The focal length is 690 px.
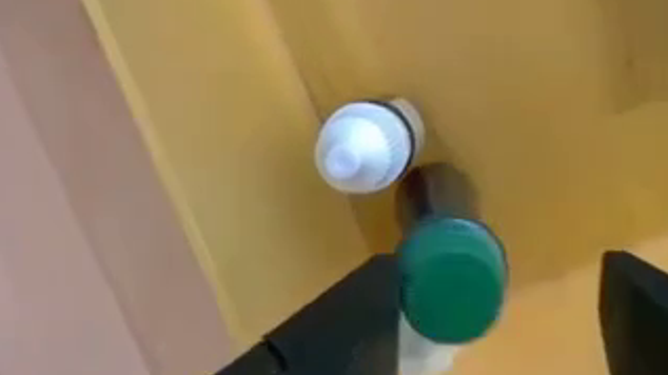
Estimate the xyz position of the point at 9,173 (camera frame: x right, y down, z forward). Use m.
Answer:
(-0.081, -0.004, 0.191)

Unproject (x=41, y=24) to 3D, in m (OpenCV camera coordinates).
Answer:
(-0.071, -0.040, 0.182)

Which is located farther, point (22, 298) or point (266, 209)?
point (22, 298)

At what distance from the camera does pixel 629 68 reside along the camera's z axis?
0.499 feet

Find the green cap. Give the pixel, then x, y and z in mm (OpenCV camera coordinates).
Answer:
[454, 281], at (19, 15, 105)

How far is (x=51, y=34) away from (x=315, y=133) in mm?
70

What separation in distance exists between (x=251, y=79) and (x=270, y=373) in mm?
98

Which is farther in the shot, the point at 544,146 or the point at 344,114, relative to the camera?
the point at 544,146

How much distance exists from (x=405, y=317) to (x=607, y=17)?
0.299ft

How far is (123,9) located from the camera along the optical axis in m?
0.115

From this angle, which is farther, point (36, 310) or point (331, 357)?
point (36, 310)

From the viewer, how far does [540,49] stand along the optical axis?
156 mm

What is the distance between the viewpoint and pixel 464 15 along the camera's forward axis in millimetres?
159

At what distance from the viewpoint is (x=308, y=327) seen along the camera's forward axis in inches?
3.12

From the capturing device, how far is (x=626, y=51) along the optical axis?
15.2 centimetres

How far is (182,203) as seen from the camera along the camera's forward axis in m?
0.111

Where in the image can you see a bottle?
(424,357)

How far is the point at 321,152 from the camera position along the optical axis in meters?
0.127

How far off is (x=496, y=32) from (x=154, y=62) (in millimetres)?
80
